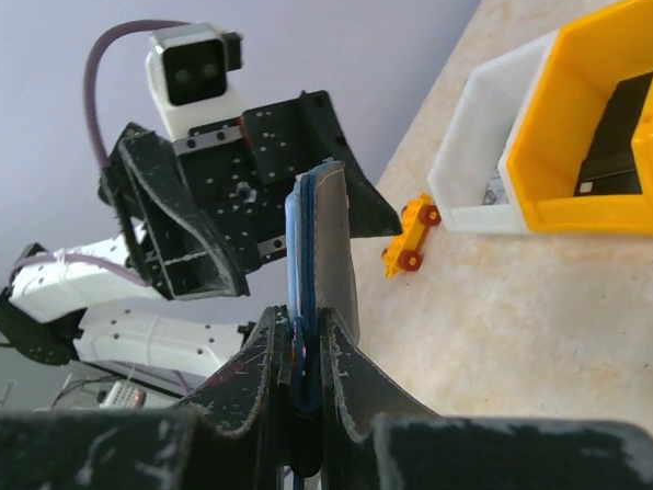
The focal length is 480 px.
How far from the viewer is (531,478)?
3.1 cm

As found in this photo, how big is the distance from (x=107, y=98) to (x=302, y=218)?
0.747 m

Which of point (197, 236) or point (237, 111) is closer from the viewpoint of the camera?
point (197, 236)

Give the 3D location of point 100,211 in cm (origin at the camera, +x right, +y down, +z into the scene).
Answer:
(-37.7, -5.6, 78.0)

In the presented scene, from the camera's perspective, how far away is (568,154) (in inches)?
16.60

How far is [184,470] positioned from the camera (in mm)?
31

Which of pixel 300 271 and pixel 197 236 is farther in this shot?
pixel 197 236

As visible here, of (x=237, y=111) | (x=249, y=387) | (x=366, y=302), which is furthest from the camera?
(x=366, y=302)

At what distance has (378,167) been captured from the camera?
88.4 cm

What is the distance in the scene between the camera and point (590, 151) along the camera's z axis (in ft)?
1.399

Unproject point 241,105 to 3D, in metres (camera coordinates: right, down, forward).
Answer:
(-0.058, -0.095, 0.322)

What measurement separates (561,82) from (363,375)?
41.6 cm

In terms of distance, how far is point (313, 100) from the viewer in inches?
12.25

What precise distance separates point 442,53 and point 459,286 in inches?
20.37

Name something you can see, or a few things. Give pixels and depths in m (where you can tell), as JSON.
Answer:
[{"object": "tiny yellow toy car", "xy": [411, 235]}, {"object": "black block", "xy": [611, 138], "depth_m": 0.411}]

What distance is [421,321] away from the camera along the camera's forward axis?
0.552 meters

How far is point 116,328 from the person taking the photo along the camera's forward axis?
1.835ft
